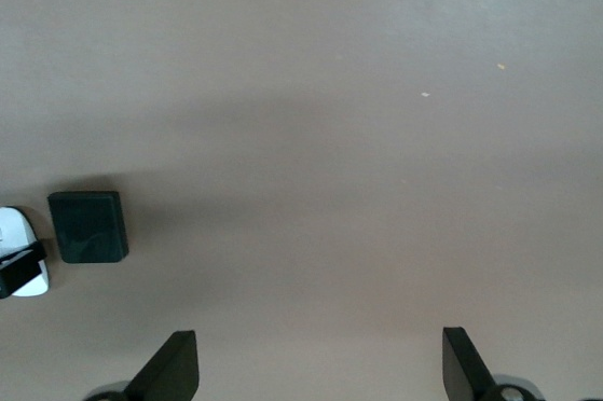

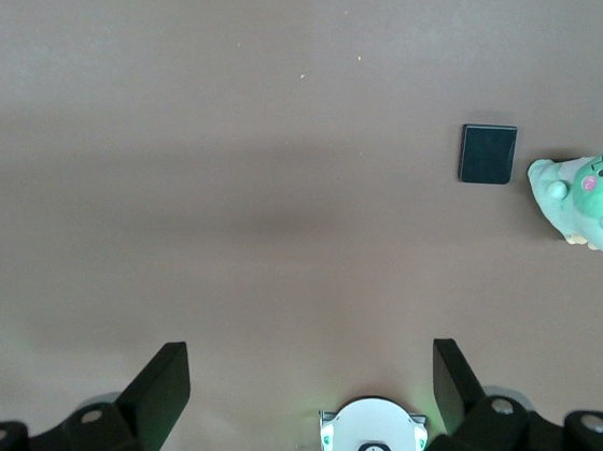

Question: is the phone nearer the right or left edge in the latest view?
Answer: right

